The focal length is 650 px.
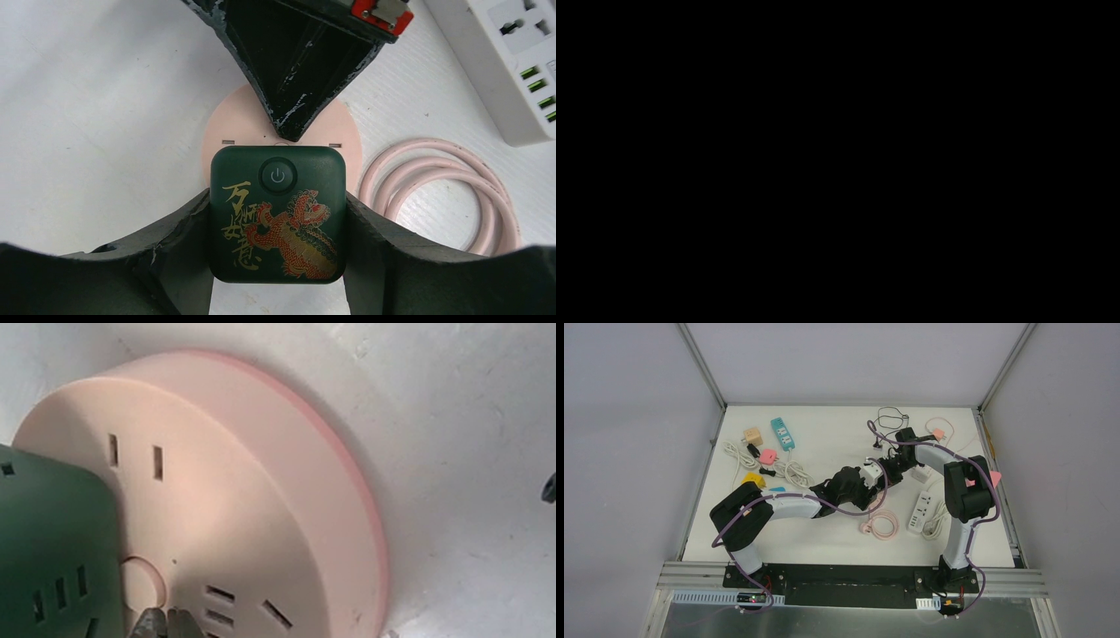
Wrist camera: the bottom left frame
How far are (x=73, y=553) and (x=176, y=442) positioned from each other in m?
0.034

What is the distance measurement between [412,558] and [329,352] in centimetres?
4.7

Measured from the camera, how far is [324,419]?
144mm

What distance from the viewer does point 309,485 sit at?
126mm

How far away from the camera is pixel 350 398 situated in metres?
0.139

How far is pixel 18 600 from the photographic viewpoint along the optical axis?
12.4cm

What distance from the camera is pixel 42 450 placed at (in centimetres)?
15.3

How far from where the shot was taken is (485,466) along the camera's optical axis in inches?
5.12

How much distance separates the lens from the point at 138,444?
0.134 meters

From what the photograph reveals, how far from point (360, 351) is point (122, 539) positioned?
0.214ft

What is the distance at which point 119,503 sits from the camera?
5.62 inches

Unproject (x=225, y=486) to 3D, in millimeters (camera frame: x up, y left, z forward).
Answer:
(-1, 10, 126)

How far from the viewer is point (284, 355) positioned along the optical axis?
0.144 metres

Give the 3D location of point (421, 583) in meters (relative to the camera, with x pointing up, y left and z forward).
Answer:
(-0.022, -0.030, 0.145)

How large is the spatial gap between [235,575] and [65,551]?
0.037 m

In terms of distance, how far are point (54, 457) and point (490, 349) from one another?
9.6 cm

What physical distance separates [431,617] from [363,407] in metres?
0.048

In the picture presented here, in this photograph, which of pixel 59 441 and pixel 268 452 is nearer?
pixel 268 452

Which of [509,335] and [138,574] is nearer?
[509,335]

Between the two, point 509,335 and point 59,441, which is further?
point 59,441

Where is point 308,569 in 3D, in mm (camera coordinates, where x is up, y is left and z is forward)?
(-17, -5, 122)
